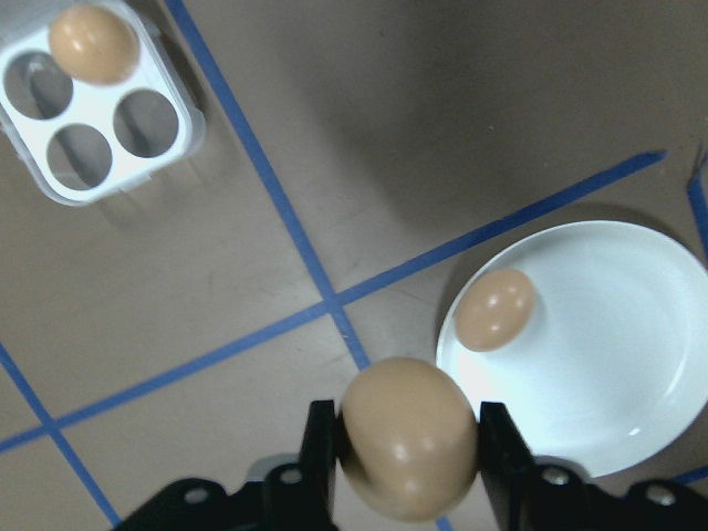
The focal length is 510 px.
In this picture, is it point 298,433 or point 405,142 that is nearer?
point 405,142

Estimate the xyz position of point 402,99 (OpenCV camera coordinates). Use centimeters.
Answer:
(2.7, -10.3, 31.6)

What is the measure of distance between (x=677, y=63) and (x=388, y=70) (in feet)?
0.56

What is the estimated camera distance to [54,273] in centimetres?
35.6

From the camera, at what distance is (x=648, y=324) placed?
13.43 inches

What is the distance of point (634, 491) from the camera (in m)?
0.10

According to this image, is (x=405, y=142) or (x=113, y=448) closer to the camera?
(x=405, y=142)

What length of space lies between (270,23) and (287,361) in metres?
0.22

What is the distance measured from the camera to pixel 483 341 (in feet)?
1.04

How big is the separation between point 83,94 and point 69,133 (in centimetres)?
3.2

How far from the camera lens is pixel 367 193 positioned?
0.33m

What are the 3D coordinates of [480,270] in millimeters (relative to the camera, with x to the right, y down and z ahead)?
(77, 3, 324)

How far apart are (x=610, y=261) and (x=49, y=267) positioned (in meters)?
0.38

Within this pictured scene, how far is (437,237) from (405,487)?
0.23m

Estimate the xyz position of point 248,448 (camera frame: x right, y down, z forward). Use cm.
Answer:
(-8.3, 13.8, 38.6)

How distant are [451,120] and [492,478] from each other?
237 mm

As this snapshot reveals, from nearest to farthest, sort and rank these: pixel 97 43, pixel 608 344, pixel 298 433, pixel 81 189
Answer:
pixel 97 43
pixel 81 189
pixel 608 344
pixel 298 433

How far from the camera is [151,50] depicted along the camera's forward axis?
285 mm

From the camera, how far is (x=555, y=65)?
0.31 metres

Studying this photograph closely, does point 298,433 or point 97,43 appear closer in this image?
point 97,43

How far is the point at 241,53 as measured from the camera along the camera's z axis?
0.31m

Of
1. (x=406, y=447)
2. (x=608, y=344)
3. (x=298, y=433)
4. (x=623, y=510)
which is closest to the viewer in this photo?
(x=623, y=510)

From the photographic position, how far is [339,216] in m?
0.34
